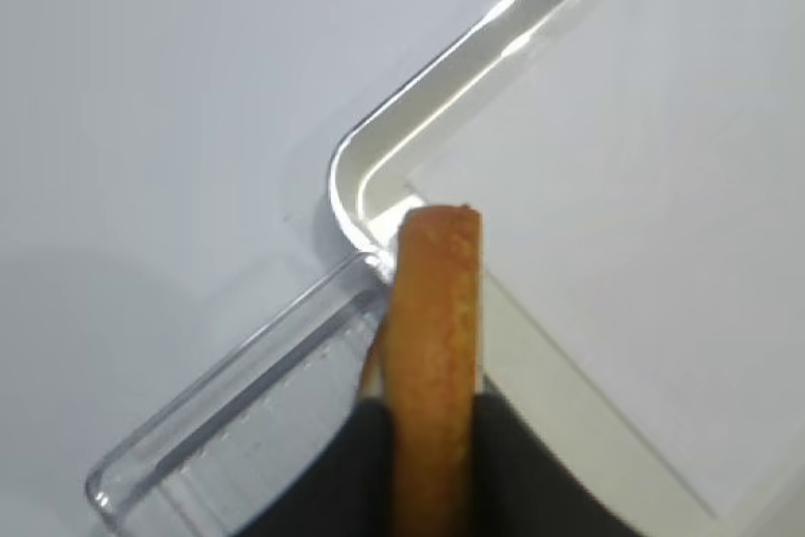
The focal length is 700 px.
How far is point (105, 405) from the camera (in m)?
0.301
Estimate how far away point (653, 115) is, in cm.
32.8
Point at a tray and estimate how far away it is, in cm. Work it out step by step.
Position in the image: (212, 458)
Edge pixels: (116, 536), (376, 326)
Size in the image = √((376 − 116)² + (536 − 326)²) = 334 px
True size ≈ 13.9 cm
Distance from the camera = focal length × true size / size in the image = 700 × 13.9 / 334 = 29.1 cm
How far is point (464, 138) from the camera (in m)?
0.322
